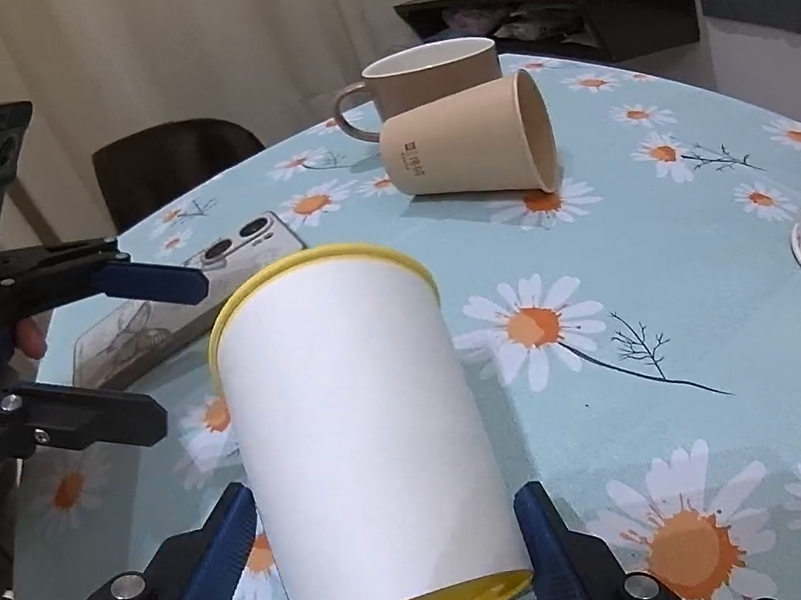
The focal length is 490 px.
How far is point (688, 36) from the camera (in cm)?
59.9
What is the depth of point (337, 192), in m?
0.323
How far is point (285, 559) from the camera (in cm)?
10.0
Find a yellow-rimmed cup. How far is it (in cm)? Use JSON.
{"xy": [389, 525], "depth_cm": 9.0}
